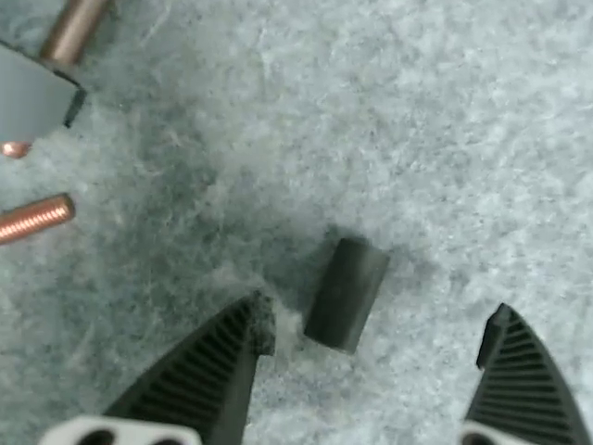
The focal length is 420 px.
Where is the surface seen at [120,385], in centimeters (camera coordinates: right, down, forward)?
(-6.1, 5.3, 13.9)

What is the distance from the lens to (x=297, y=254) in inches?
5.77

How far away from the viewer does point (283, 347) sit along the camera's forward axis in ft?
0.463

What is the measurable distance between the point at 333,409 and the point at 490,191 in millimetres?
94

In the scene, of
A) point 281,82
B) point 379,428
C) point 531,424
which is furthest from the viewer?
point 281,82

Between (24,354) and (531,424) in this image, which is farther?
(24,354)

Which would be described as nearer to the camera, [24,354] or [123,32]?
[24,354]

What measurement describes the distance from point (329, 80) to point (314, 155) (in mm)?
30

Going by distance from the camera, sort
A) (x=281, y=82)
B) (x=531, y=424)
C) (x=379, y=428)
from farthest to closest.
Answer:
(x=281, y=82) → (x=379, y=428) → (x=531, y=424)

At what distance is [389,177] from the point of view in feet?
0.499

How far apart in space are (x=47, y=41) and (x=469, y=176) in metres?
0.140

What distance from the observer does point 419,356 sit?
14.1 cm

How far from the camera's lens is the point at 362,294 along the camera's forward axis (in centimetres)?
13.3

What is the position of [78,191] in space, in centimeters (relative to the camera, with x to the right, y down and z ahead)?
(-8.1, -1.1, 14.9)

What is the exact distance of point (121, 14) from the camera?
161 millimetres

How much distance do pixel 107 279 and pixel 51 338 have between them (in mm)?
26

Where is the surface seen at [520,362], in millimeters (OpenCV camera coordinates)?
(52, 34, 102)

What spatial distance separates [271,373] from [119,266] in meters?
0.063

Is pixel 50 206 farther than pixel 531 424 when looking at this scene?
Yes

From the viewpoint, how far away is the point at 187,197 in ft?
0.490

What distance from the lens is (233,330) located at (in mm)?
99

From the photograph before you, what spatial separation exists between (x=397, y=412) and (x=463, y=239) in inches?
2.48

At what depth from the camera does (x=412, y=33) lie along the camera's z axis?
162 mm
